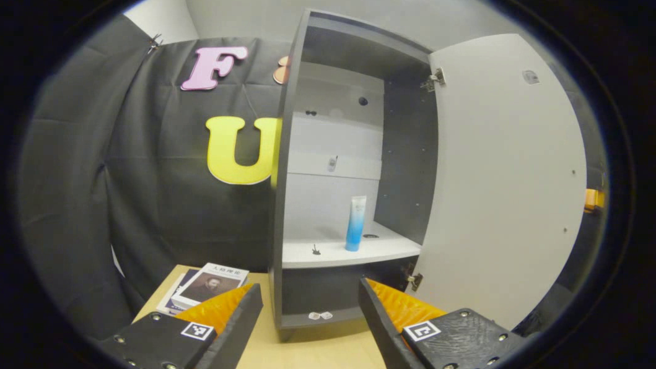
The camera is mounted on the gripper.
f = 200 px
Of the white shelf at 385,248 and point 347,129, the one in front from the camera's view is the white shelf at 385,248.
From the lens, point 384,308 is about 99 millimeters away.
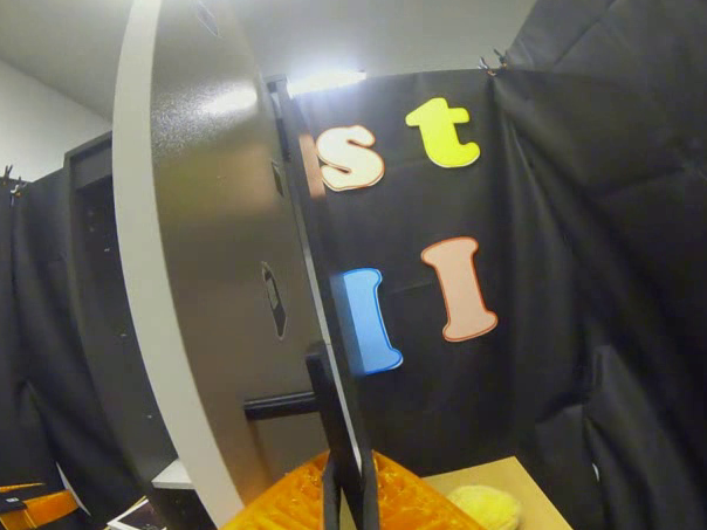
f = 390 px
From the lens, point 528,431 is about 978 millimeters away.
